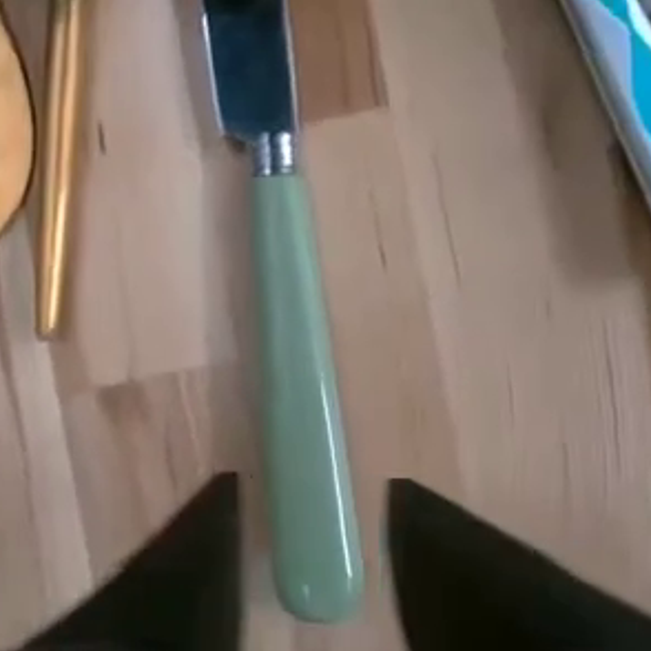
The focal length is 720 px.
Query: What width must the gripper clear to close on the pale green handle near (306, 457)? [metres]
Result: 0.016
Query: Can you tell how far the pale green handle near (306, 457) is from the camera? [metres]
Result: 0.157
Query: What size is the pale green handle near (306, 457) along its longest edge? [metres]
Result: 0.099
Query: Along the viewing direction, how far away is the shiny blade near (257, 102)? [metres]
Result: 0.158
